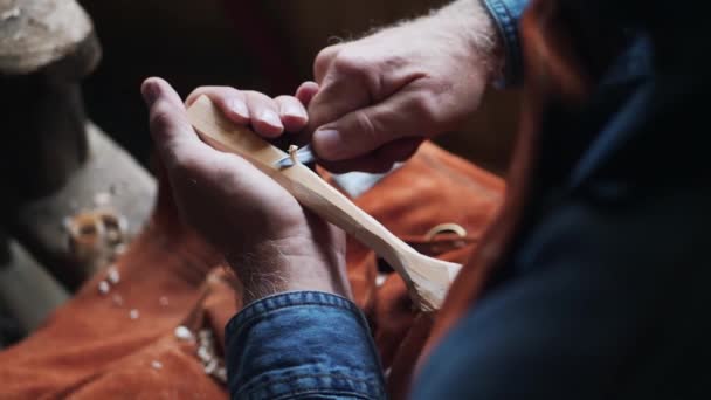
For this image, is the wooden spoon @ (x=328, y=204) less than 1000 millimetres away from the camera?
Yes.
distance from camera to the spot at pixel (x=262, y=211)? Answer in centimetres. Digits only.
58.6
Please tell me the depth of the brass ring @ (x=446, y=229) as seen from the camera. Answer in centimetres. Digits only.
70.6
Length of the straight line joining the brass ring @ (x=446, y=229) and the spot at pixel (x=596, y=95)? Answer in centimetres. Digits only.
31.0
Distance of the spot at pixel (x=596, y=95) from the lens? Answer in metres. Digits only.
0.404
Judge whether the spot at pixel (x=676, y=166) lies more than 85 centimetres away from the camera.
No.
